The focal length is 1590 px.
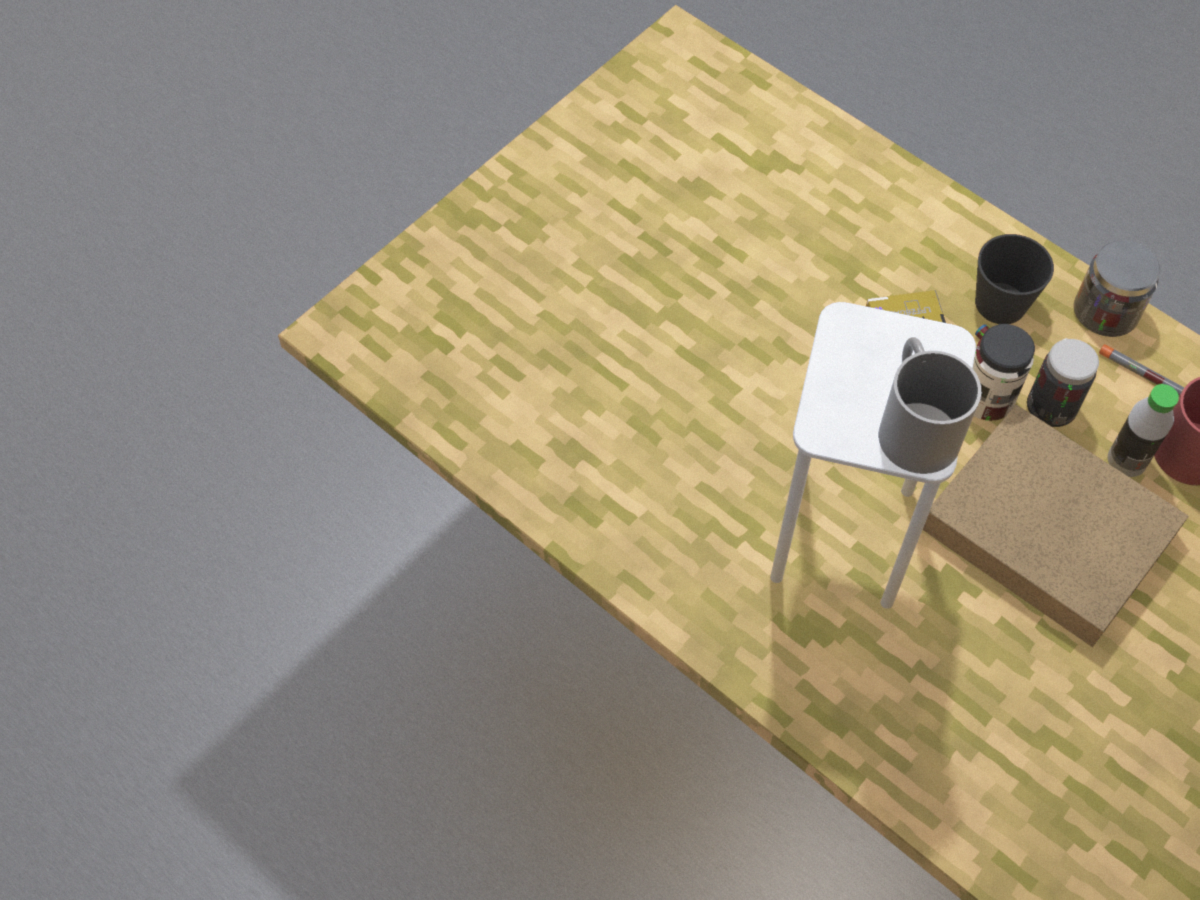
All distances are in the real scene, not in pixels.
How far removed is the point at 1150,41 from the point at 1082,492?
1.925 meters

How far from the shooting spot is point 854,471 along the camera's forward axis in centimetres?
186.1

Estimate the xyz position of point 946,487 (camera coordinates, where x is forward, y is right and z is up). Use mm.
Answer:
(1801, 394, -43)

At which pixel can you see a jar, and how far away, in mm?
(1002,369), 1802 mm

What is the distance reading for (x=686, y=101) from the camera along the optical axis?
7.061ft

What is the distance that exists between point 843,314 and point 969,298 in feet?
1.482

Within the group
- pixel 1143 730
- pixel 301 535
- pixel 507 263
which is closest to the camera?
pixel 1143 730

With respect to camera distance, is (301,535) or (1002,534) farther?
(301,535)

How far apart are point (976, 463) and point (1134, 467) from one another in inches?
7.49

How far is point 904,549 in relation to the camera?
5.415 feet

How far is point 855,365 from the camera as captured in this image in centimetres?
156.5

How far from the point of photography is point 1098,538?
176.9 centimetres

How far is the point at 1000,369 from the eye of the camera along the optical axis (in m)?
1.803

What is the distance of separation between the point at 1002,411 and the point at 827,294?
26.8 centimetres

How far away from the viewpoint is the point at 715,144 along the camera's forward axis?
2114 mm

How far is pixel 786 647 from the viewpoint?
1748 millimetres

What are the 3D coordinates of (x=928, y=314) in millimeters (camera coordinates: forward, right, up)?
(1944, 403, 166)

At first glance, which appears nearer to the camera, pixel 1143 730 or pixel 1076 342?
pixel 1143 730
